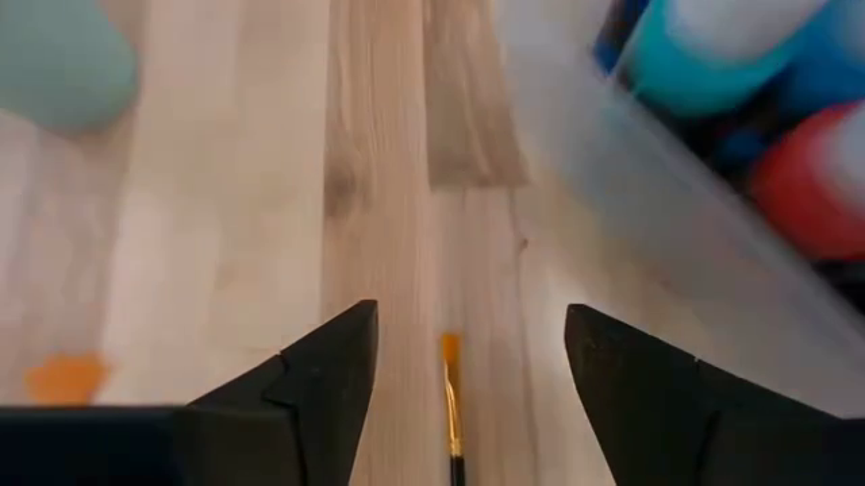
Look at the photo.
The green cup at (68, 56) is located 190 millimeters from the end effector's fingertips.
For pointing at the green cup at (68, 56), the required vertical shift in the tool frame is up.
